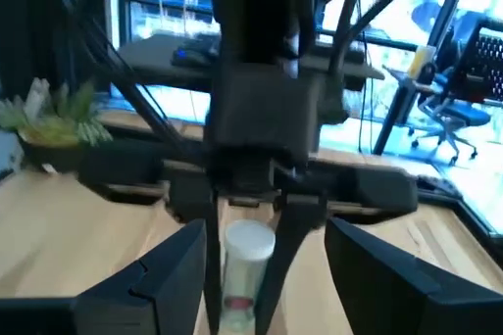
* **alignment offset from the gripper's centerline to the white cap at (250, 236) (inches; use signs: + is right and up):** [-0.2, -1.2]
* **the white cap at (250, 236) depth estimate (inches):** 6.4
